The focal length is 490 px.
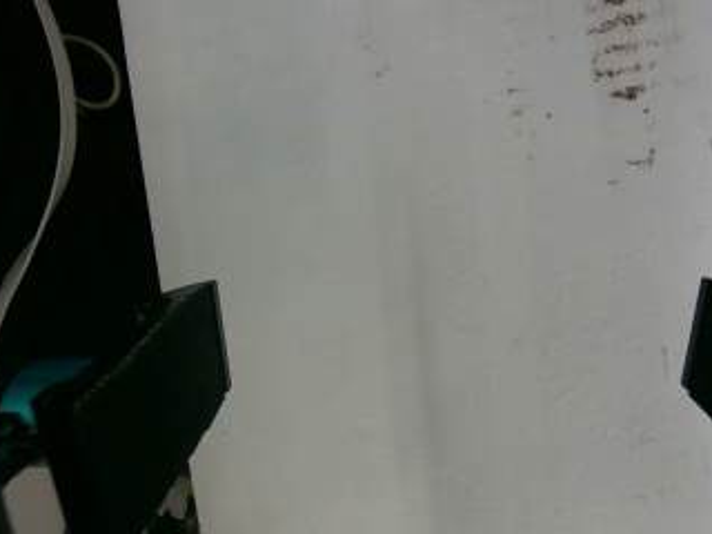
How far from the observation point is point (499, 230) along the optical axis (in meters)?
0.227

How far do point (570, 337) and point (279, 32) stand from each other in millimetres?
204

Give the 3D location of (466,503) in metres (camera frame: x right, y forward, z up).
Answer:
(0.054, 0.231, -0.115)

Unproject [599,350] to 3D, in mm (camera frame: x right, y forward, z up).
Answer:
(117, 222, -40)

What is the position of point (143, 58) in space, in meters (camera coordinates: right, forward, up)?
(-0.103, 0.246, 0.102)

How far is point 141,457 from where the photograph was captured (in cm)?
7.4

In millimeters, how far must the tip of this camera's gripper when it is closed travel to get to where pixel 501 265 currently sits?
127

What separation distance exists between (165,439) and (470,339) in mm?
171

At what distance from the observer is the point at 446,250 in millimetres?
230

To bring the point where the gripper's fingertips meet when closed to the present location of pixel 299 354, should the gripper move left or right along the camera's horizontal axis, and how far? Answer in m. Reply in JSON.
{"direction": "left", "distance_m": 0.047}

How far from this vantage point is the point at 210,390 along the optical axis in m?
0.097

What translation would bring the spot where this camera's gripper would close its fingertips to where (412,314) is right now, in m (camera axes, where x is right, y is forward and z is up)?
(0.008, 0.121, -0.017)

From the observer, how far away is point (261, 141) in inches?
9.46

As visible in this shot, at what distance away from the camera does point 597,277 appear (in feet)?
0.728

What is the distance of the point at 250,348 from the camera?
24.2cm

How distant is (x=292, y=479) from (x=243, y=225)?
127 millimetres

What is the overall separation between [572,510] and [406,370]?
0.106m

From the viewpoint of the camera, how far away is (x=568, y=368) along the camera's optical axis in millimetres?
224

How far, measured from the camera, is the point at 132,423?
0.073m

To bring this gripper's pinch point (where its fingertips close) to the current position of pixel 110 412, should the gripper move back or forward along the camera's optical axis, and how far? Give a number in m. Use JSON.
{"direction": "back", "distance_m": 0.043}

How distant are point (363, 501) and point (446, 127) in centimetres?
18.6

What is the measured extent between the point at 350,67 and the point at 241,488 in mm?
212
